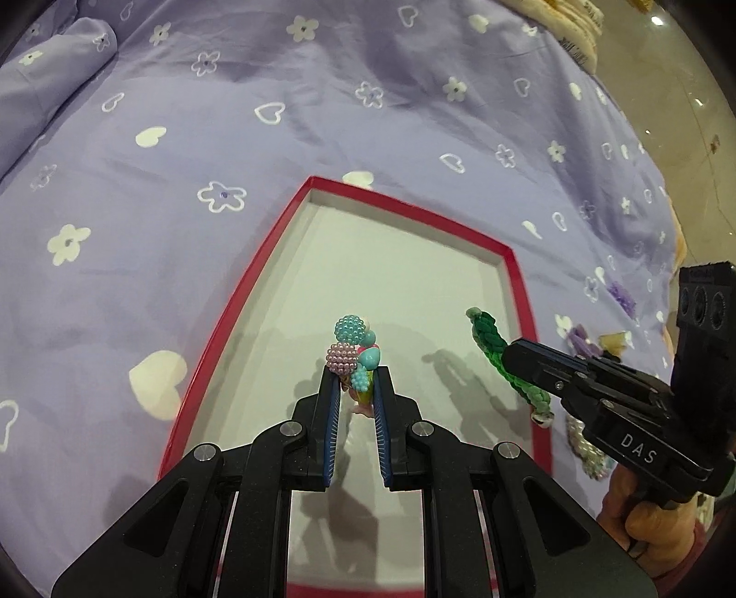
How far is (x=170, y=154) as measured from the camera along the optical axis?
0.207 metres

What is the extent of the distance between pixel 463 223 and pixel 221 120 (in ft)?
0.980

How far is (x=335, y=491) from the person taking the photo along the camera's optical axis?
126 millimetres

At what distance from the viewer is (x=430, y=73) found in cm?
30.3

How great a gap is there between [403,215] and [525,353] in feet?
0.560

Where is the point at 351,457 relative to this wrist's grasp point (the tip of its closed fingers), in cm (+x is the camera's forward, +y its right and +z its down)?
(0.9, -0.2, 5.0)

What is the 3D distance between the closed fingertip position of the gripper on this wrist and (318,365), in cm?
4.3

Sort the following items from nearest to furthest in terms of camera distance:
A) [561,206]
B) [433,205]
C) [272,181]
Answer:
1. [272,181]
2. [433,205]
3. [561,206]

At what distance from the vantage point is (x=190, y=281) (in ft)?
0.532

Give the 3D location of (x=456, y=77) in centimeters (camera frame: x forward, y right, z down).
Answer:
(31.2, 15.4, -34.5)

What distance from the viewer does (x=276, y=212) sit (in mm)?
219

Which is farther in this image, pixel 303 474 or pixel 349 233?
pixel 349 233

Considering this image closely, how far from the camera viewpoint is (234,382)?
0.145 meters

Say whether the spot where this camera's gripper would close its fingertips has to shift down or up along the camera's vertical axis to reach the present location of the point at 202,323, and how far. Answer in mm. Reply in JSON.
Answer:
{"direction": "up", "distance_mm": 23}

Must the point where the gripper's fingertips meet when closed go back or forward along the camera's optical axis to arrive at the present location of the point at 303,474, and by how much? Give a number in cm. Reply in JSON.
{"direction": "back", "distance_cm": 6.4}

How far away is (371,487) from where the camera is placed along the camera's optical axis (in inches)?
5.20

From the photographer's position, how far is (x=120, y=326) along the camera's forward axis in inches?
5.09

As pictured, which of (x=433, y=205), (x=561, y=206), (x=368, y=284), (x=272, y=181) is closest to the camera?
(x=368, y=284)

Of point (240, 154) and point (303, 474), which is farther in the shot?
point (240, 154)

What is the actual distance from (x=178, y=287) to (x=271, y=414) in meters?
0.099

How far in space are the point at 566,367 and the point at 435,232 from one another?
180 millimetres

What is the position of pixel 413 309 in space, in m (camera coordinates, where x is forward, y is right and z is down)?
(0.212, 0.044, 0.005)

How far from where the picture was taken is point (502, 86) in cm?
32.8

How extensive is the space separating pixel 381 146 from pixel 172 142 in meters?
0.239

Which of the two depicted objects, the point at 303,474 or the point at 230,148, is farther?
the point at 230,148

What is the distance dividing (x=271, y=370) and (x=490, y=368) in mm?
159

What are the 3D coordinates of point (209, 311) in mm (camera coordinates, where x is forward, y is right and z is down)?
(158, -89, 5)
